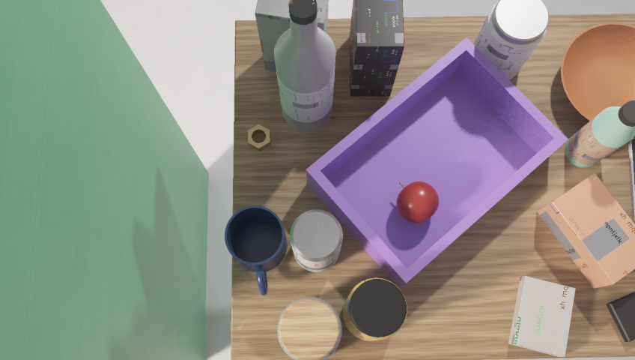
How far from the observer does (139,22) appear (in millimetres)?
2047

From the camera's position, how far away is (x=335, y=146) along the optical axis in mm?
879

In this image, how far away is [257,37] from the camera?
1.002 meters

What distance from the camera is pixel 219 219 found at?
1.888 metres

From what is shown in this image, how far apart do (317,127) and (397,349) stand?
13.22 inches

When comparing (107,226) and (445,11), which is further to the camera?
(445,11)

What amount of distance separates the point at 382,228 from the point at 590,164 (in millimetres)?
316

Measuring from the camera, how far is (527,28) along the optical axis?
0.853 m

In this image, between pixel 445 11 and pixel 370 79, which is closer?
pixel 370 79

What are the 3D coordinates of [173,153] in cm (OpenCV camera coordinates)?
(-32.2, -5.9, 144.4)

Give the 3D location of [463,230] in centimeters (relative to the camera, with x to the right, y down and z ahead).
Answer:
(19.3, 6.7, 85.0)

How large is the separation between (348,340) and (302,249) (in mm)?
174

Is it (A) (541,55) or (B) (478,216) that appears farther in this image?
(A) (541,55)

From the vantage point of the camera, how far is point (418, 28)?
1006 millimetres

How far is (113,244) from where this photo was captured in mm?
1003

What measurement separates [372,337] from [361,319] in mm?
31

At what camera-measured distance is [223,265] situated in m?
1.855
